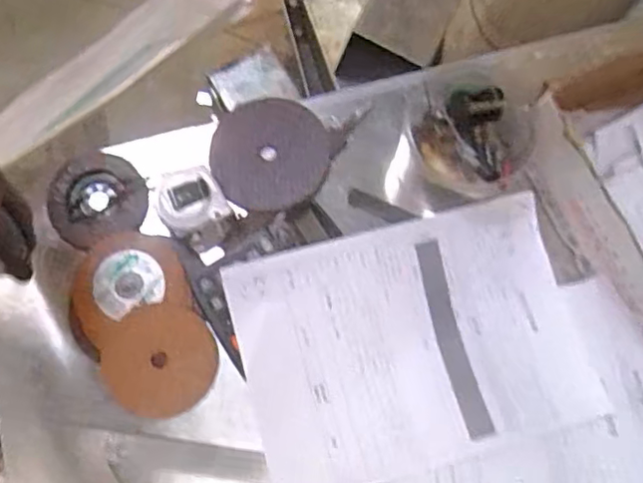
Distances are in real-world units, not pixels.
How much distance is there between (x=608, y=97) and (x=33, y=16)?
48.53 inches

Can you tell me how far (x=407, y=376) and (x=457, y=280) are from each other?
0.10 m

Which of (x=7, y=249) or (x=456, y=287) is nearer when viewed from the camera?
(x=7, y=249)

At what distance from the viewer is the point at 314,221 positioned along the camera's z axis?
585 mm

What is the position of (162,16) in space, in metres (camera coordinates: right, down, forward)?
(-0.188, -0.267, 0.731)

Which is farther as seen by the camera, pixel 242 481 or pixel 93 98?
pixel 93 98

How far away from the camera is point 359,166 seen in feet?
2.04

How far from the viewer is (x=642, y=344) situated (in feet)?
1.73

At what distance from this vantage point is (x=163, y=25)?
0.73 m

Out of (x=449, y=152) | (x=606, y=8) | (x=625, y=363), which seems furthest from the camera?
(x=606, y=8)

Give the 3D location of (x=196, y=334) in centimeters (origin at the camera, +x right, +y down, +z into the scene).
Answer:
(-11.5, 8.6, 57.0)

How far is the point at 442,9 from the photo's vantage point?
39.27 inches

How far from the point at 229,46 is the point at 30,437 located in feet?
3.18

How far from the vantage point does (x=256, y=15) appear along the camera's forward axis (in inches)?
50.81

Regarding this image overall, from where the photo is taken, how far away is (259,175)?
625 millimetres

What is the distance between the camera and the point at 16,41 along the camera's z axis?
1.36 m

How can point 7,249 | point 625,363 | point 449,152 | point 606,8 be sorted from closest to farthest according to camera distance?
1. point 7,249
2. point 625,363
3. point 449,152
4. point 606,8

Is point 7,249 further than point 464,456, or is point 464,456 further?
point 464,456

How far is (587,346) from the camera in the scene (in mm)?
557

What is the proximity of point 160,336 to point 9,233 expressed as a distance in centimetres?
17.7

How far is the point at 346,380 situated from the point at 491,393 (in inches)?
5.13

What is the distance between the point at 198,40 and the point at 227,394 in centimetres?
87.3

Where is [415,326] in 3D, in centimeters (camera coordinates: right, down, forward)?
(8.3, 7.6, 56.2)
